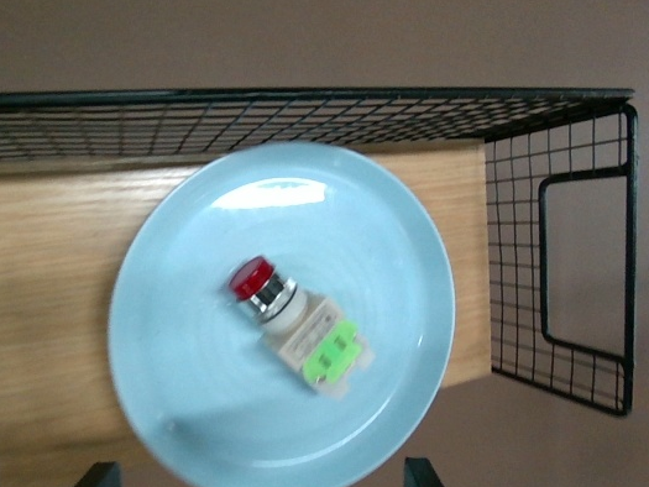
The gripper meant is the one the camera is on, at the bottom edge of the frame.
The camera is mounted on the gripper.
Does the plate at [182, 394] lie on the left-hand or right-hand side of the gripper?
left
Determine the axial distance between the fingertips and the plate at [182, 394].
approximately 76mm
